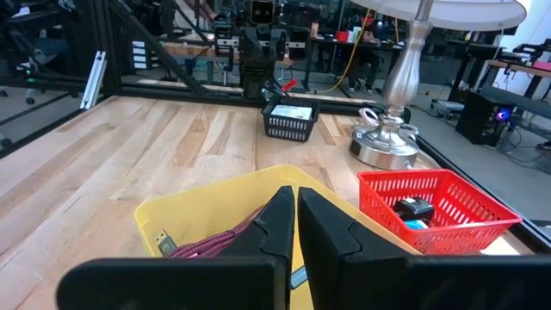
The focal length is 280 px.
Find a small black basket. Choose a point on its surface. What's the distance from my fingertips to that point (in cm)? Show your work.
Where the fingertips would meet: pixel (301, 201), depth ≈ 10.9 cm
Small black basket: pixel (291, 122), depth ≈ 55.9 cm
Forward = object depth − fingertip depth = 55.9 − 10.9 = 45.0 cm
Right of the fingertips ≈ 2.3 cm
Down from the fingertips ≈ -8.0 cm
Total distance = √(forward² + right² + down²) = √(45.0² + 2.3² + (-8.0)²) = 45.8 cm
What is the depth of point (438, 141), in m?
3.007
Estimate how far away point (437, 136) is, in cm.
313.4
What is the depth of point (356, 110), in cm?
77.5
